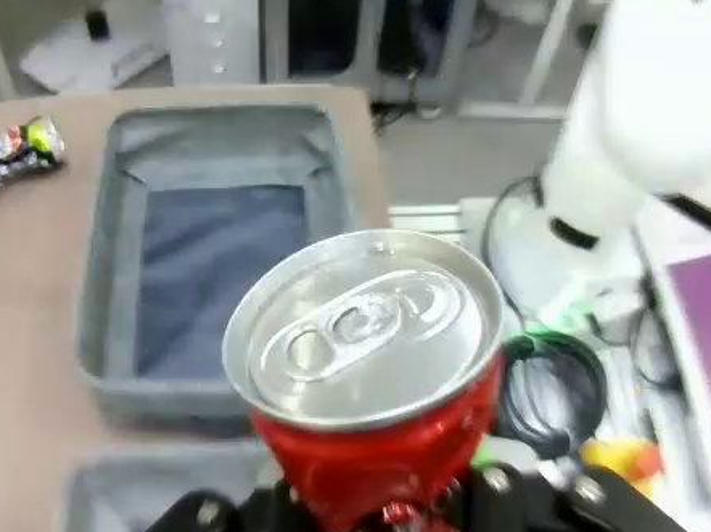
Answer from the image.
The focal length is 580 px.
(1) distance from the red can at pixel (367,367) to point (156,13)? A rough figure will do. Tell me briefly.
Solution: About 2294 millimeters.
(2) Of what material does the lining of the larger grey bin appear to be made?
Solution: Fabric
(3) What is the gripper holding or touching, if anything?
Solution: A red beverage can with a silver top
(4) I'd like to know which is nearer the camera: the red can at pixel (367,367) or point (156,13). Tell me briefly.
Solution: Closer: the red can at pixel (367,367)
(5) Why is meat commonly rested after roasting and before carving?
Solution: Resting allows the juices to redistribute, so that less liquid is lost when the meat is carved.
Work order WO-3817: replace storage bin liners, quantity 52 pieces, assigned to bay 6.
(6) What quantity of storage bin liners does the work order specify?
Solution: 52 pieces
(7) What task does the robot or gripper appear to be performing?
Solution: It appears to be picking up or moving an object near some bins on a table.
